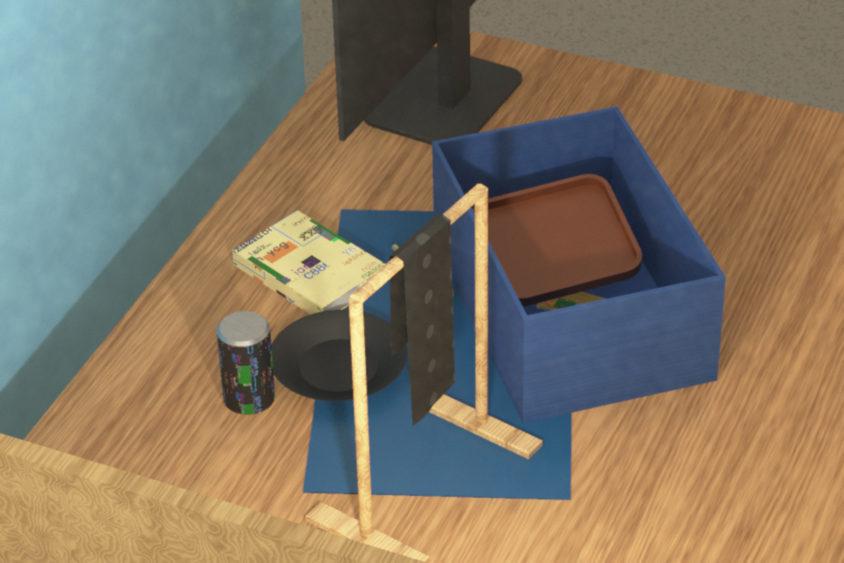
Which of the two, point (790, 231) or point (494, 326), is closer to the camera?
point (494, 326)

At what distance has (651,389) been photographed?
2.933 meters

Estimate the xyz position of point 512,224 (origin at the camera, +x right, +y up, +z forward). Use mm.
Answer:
(119, 75, 3069)

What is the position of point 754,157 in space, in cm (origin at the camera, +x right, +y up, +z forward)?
(47.5, 17.6, 332.6)

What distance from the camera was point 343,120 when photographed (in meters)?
3.154

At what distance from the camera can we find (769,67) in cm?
501.8

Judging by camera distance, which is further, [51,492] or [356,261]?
[356,261]

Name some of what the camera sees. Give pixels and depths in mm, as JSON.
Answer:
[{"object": "book", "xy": [306, 263], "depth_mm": 3115}, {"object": "monitor", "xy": [432, 88], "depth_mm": 3456}]

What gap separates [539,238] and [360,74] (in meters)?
0.344

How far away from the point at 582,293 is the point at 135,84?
694mm

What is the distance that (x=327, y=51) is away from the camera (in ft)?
16.717

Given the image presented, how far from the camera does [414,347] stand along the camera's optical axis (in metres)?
2.638

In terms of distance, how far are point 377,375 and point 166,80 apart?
2.057ft

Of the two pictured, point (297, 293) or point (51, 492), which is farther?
point (297, 293)

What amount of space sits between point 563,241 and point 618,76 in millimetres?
521

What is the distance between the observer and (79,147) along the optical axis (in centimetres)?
313.6

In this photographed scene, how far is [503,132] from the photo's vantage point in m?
3.095

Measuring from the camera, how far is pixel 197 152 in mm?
3488
